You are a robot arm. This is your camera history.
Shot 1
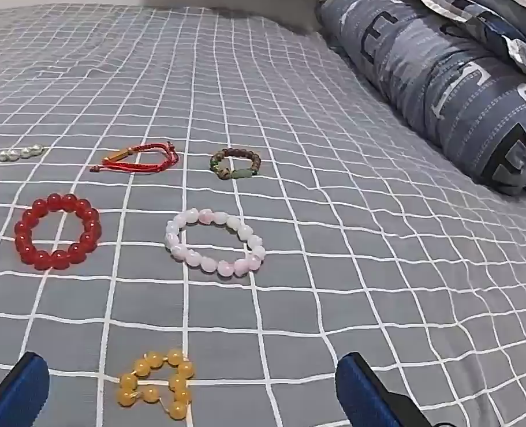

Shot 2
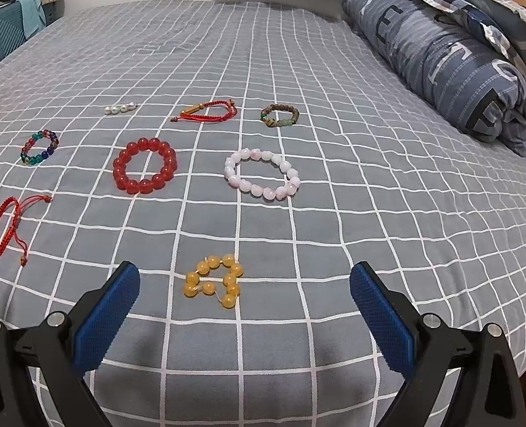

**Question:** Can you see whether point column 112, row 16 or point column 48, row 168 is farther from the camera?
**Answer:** Point column 112, row 16 lies farther out.

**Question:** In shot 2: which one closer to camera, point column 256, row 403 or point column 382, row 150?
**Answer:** Point column 256, row 403 is nearer the lens.

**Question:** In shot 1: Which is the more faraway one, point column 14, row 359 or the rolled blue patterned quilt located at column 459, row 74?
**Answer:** I think the rolled blue patterned quilt located at column 459, row 74.

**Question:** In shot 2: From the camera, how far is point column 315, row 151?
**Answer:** Close to 12.0 inches.

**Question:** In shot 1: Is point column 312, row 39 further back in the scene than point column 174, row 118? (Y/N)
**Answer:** Y

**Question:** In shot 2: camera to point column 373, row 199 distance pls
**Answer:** It's 10.6 inches away.

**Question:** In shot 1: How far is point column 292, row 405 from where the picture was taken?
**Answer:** Its depth is about 7.2 inches.

